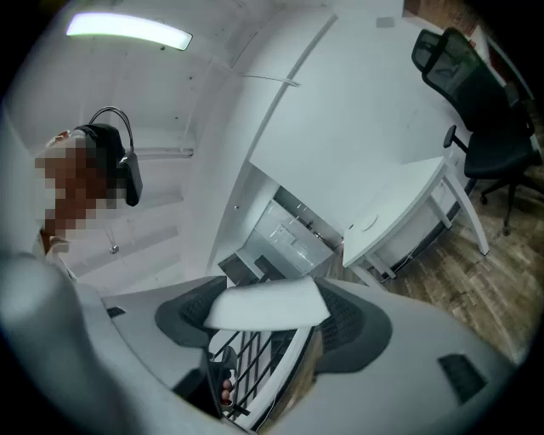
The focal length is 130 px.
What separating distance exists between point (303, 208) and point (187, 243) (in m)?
3.72

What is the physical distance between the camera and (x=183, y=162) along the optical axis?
2.30 metres

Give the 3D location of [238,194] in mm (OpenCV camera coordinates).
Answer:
(-530, -341, 2074)

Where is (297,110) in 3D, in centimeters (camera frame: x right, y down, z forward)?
(29.9, -112.9, 115.3)

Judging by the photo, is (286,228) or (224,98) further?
(286,228)

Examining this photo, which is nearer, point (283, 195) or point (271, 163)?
point (271, 163)

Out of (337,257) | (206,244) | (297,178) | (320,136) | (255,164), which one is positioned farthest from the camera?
(337,257)

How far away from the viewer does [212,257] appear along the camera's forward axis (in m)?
3.07

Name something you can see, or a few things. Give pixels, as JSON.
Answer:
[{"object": "white table", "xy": [399, 211]}, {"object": "white foam-like block", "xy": [268, 304]}]

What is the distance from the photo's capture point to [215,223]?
233.0 cm

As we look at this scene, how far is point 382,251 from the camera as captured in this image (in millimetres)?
1082

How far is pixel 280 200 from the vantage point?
4116 mm

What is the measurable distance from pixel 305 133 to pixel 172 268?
6348 millimetres

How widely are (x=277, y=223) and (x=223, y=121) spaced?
3.28 meters

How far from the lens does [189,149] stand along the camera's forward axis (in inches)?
81.65

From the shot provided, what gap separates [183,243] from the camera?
367.7 cm

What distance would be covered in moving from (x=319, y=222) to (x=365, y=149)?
9.734ft

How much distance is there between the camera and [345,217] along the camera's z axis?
1.23 meters
